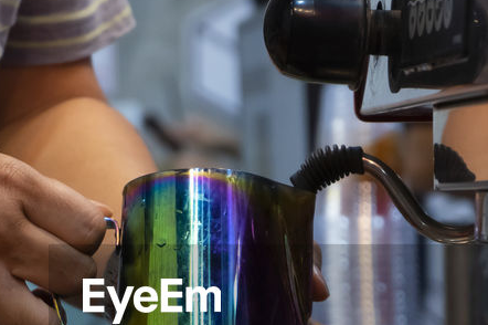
The camera sees the iridescent milk pitcher located at column 210, row 302 at a depth of 871 mm.
The surface at column 161, row 216 is at a depth of 877 mm.
The estimated depth of the steam wand located at column 386, row 177 from the camera is 935 mm.
Straight-line distance, the iridescent milk pitcher located at column 210, row 302 to the steam wand located at column 386, row 177: 114 mm.
The segment joining the surface at column 254, row 199 and the surface at column 172, row 315 has a length of 59 mm.
The distance from the camera to the surface at column 172, row 315 comes out to 872 mm.
In this image, the depth of the surface at column 454, row 22 is roughly 801 mm.
The camera sees the surface at column 254, row 199 at a depth of 878 mm.
